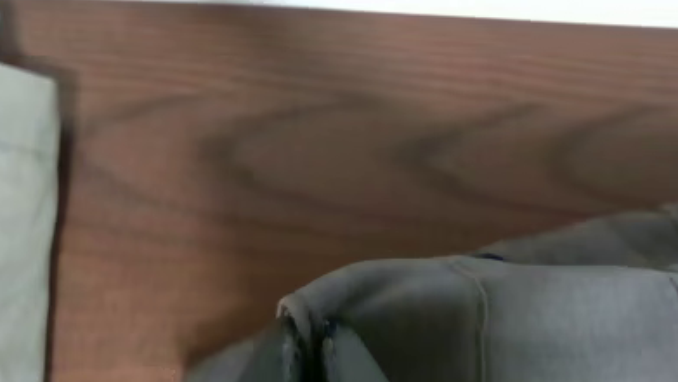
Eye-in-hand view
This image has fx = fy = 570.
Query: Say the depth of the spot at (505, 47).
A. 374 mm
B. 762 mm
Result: A
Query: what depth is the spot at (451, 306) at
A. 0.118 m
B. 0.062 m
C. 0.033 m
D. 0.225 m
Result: D
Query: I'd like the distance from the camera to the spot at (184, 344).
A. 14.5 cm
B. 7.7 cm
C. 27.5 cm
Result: C
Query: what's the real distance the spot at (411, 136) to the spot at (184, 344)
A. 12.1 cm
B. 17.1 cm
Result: B
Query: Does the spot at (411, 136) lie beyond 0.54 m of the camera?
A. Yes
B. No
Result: B
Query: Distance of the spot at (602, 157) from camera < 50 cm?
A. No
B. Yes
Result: B
